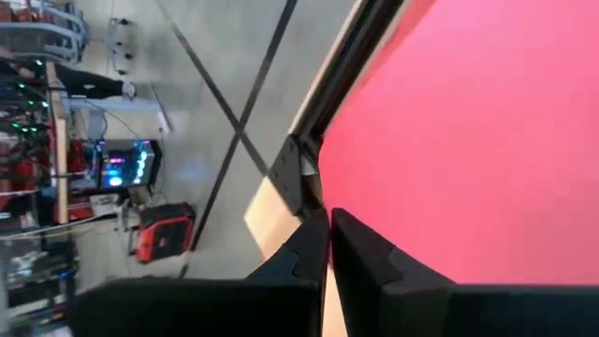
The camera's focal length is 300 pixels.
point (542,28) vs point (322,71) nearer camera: Point (542,28)
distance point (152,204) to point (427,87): 3.5 meters
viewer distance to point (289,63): 1.5 meters
